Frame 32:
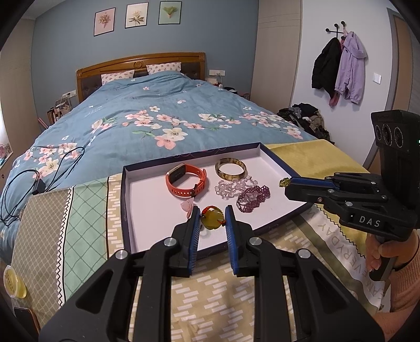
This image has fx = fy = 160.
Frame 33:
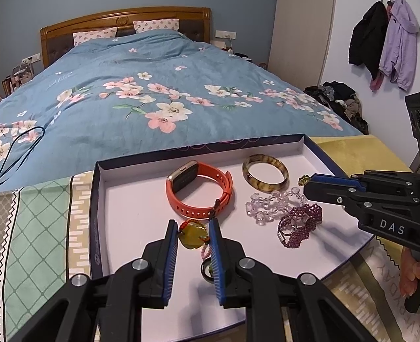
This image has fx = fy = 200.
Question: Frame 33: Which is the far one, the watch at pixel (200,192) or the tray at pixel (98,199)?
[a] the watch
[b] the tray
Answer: a

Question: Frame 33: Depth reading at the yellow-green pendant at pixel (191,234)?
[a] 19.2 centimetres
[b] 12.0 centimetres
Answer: b

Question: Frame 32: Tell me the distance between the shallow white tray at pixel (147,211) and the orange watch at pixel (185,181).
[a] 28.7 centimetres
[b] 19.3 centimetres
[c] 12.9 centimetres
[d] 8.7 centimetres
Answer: d

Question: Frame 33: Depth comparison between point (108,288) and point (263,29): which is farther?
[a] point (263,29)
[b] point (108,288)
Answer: a

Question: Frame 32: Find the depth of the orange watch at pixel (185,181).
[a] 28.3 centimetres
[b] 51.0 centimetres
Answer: a

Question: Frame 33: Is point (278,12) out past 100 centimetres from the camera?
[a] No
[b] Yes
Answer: b

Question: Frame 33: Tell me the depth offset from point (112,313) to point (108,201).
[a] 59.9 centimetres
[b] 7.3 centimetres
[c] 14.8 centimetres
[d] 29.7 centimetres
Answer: c

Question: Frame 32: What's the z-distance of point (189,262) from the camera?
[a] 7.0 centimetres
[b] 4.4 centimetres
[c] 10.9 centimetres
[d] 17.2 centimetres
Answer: a

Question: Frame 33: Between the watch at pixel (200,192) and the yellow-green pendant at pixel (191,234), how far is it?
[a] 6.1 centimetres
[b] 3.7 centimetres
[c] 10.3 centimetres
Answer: c

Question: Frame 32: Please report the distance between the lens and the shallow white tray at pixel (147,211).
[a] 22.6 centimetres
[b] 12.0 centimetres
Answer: a

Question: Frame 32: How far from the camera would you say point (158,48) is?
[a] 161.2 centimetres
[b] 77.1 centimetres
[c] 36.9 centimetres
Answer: a

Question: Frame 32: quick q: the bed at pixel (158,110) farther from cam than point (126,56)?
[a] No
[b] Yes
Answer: a

